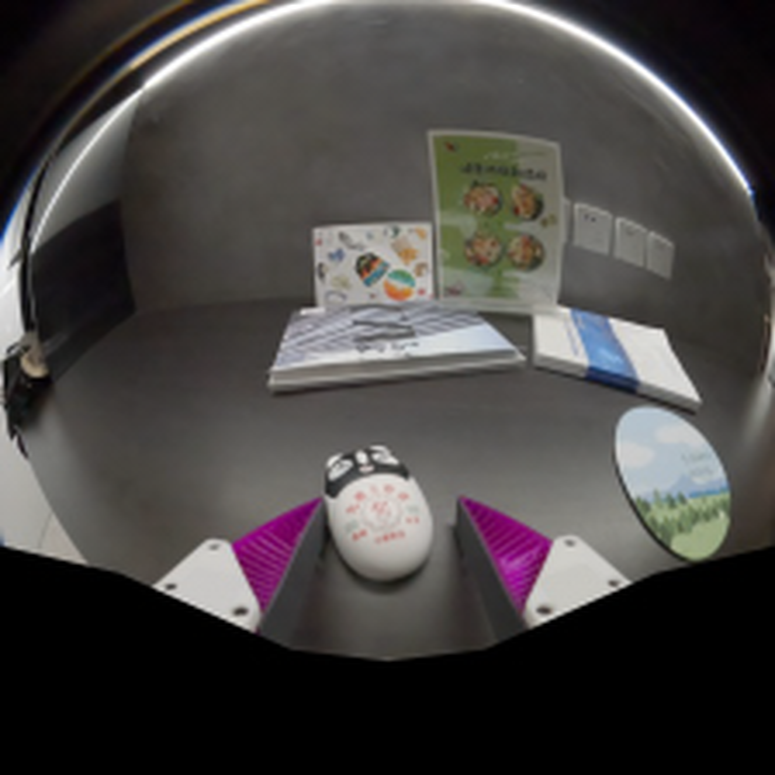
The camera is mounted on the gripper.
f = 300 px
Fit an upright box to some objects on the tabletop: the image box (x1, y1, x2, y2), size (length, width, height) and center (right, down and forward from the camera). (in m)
1. white computer mouse: [325, 446, 432, 581]; [0.075, 0.052, 0.055]; [-0.006, 0.079, 0.163] m

